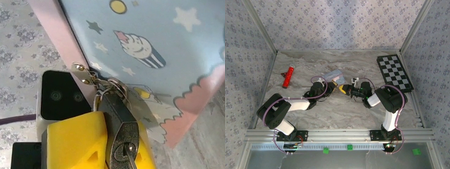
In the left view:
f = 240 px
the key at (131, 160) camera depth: 11 centimetres.
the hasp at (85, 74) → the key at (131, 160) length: 5 centimetres.
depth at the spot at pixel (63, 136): 12 centimetres.
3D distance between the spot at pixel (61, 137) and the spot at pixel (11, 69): 65 centimetres.
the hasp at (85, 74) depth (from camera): 12 centimetres.
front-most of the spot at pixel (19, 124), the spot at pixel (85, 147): The spot at pixel (85, 147).
